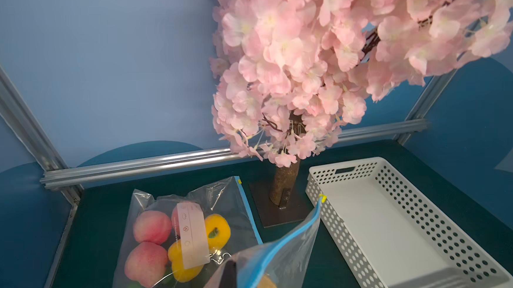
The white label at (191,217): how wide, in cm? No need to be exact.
Close to 5 cm.
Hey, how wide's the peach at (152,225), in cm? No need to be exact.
7 cm wide.
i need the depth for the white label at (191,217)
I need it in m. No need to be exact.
The depth is 0.40 m.
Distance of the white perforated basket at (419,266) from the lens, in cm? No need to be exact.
44 cm, roughly.
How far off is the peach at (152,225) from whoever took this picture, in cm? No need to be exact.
Its depth is about 40 cm.
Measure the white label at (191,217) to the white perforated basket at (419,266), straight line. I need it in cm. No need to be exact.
Best guess: 51 cm.
